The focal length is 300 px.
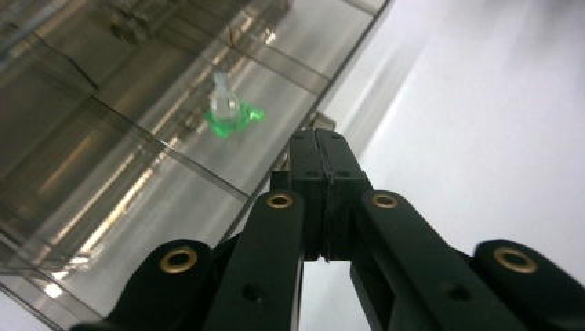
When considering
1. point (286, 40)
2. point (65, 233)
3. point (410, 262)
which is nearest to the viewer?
point (410, 262)

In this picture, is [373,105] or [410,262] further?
[373,105]

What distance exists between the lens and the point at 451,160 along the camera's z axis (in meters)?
0.189

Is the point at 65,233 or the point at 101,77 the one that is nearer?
the point at 101,77

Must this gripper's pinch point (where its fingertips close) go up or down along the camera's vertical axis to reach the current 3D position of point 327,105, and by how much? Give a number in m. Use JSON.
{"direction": "up", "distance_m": 0.043}

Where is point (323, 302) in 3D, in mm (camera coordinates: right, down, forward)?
(16, 72, 157)

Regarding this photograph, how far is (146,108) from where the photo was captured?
0.197 metres

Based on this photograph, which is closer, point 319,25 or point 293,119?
point 293,119

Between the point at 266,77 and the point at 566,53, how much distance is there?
0.733 ft

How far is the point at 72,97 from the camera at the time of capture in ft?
0.370

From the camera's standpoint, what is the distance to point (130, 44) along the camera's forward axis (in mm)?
114

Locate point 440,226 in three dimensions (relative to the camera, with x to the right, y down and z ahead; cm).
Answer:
(8.6, 3.6, 17.3)

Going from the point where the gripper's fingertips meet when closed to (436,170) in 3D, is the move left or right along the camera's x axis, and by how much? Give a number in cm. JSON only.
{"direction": "right", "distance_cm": 8.0}

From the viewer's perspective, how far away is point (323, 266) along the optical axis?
0.164 meters

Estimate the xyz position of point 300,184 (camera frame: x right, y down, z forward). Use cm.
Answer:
(0.2, 0.5, 8.6)

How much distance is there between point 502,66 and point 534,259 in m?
0.209

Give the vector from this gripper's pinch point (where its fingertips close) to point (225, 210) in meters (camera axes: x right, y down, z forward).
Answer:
(-0.049, 0.024, 0.063)

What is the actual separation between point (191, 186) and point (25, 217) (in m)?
0.093

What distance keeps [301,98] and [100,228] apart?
0.478 ft

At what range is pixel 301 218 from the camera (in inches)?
2.83

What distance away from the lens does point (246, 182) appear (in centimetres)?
18.1

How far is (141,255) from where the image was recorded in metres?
0.165

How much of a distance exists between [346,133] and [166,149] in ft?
0.380

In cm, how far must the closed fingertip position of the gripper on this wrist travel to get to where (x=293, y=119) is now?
9.3

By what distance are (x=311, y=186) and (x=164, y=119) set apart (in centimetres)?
14.6

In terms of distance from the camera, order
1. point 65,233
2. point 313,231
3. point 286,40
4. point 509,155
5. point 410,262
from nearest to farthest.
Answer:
1. point 410,262
2. point 313,231
3. point 65,233
4. point 509,155
5. point 286,40

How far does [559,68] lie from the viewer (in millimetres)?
217
